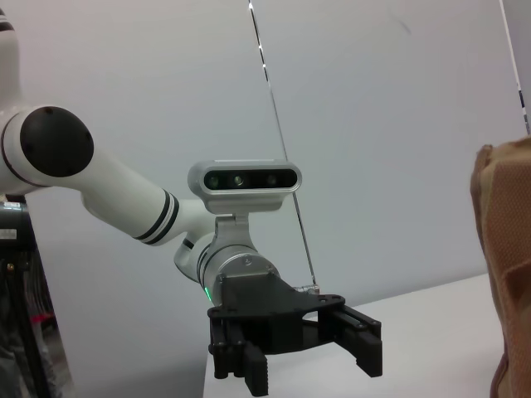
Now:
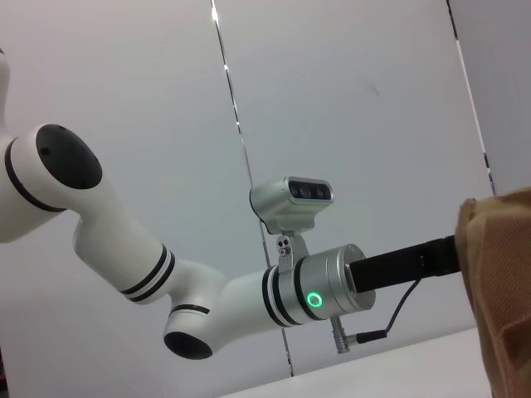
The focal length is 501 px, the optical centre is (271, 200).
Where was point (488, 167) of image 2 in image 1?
[523, 106]
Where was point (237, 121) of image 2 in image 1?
[264, 63]
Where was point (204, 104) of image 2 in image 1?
[229, 48]
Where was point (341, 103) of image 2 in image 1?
[370, 41]
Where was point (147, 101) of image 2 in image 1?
[172, 46]
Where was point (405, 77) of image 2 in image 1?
[437, 11]
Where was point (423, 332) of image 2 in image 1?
[450, 271]
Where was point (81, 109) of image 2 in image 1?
[109, 57]
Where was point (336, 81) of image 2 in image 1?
[364, 18]
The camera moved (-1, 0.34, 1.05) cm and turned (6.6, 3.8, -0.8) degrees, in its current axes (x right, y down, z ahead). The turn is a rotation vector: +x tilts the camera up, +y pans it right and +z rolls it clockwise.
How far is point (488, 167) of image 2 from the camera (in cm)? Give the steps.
Same point in image 1: (523, 106)
Lens distortion: small
Corrected for the turn = (523, 106) rotated by (-6.6, -3.8, 0.8) degrees = (480, 170)
Shift in x = 480 - 488 = -8 px, too small to triangulate
Depth by eye ≈ 86.2 cm
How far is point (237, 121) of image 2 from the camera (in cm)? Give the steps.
Same point in image 1: (264, 63)
Lens distortion: small
Corrected for the turn = (264, 63) rotated by (-6.6, -3.8, 0.8) degrees = (233, 123)
Shift in x = 233 - 237 = -4 px, too small to triangulate
Depth by eye ≈ 81.9 cm
